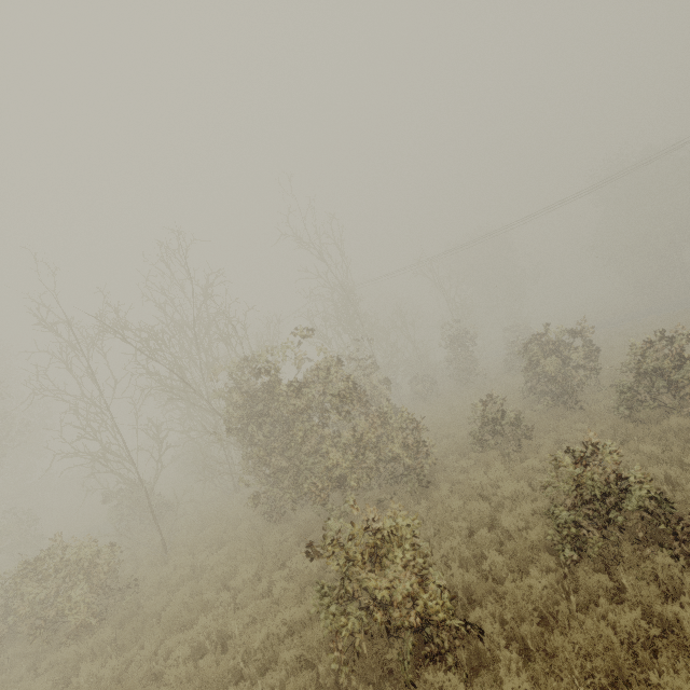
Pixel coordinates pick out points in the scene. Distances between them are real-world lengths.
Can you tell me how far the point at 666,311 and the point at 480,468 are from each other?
30174 mm

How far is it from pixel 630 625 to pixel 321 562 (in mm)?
6786

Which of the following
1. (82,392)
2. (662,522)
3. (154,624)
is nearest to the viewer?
(662,522)

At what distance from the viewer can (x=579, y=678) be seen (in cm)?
456

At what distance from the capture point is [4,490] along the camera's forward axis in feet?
92.2

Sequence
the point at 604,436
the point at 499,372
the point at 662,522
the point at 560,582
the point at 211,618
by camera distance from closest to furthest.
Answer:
the point at 662,522 < the point at 560,582 < the point at 211,618 < the point at 604,436 < the point at 499,372

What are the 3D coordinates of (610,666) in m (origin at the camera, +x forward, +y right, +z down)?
(4.55, 3.51, 4.25)

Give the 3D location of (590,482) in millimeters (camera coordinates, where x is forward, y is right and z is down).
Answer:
(6152, 4374, 2451)

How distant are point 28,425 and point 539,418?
2853cm

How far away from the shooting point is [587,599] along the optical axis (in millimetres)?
5797

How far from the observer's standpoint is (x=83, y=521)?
77.8ft

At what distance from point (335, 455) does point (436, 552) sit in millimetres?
3558

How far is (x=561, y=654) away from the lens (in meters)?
4.62

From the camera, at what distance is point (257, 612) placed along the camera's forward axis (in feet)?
25.8

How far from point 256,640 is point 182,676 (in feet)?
4.82

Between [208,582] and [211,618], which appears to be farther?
[208,582]

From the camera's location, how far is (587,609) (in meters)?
5.75

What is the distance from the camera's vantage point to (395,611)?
5367mm

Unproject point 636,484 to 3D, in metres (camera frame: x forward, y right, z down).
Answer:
(6.07, 5.13, 2.45)

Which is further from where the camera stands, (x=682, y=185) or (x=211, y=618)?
(x=682, y=185)

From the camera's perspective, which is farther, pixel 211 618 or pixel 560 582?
pixel 211 618

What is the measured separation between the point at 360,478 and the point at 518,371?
18119 millimetres

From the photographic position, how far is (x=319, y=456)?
1072 cm
